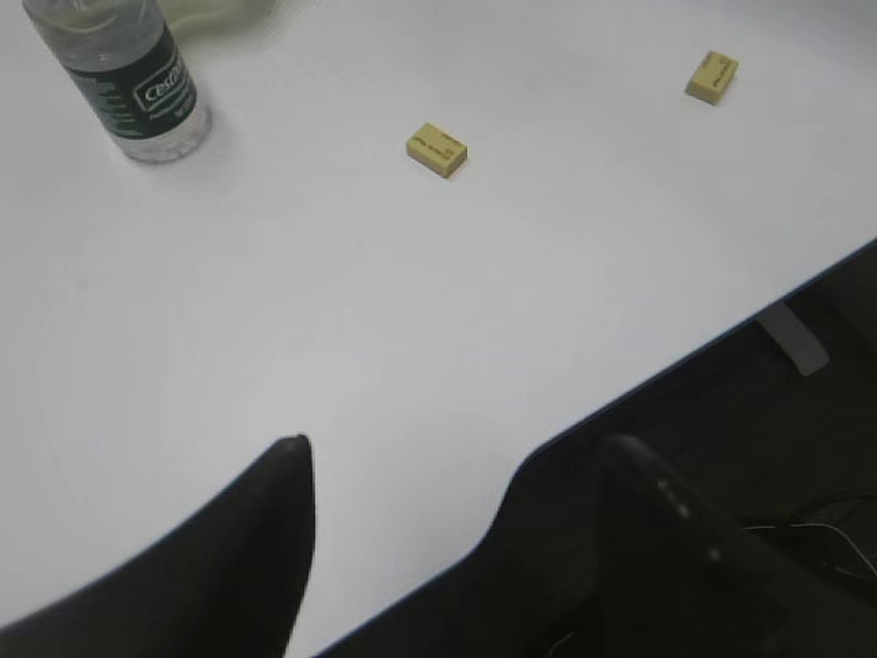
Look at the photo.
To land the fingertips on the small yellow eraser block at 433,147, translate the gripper 0.8 cm to the left, 1.9 cm up and 30.9 cm forward.
